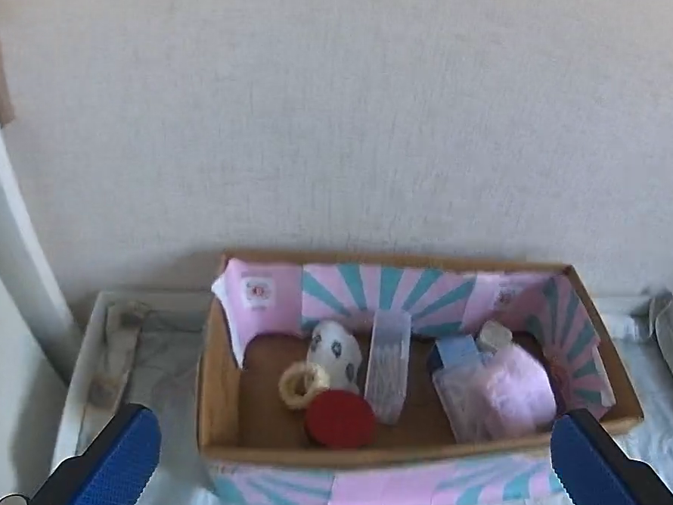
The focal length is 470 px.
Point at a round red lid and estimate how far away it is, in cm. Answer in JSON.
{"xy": [340, 420], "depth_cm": 35.1}
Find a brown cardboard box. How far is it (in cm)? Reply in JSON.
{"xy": [221, 413], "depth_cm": 31.8}
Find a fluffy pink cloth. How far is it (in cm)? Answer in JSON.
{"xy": [516, 390], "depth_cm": 33.9}
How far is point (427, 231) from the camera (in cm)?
37.4
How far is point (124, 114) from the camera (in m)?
0.27
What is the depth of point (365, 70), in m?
0.28
